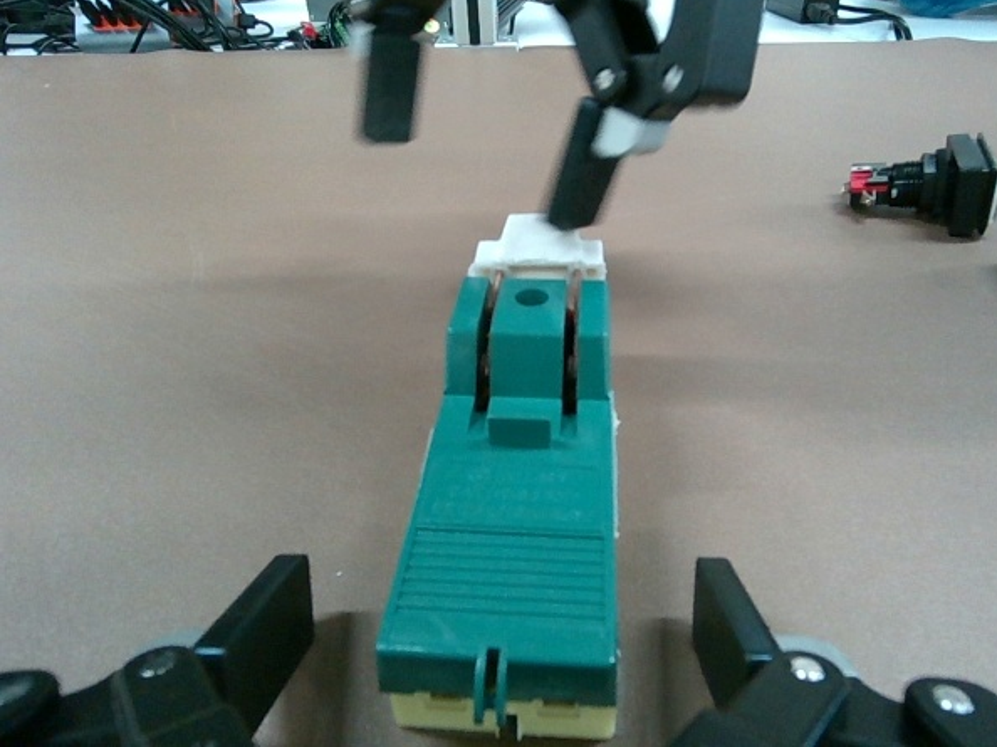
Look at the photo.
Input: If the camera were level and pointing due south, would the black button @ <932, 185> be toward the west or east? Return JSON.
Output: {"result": "west"}
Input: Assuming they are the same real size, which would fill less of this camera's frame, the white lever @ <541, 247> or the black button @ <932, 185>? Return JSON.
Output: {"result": "the black button"}
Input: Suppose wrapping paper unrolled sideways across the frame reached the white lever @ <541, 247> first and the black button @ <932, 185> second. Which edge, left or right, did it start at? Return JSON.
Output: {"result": "left"}
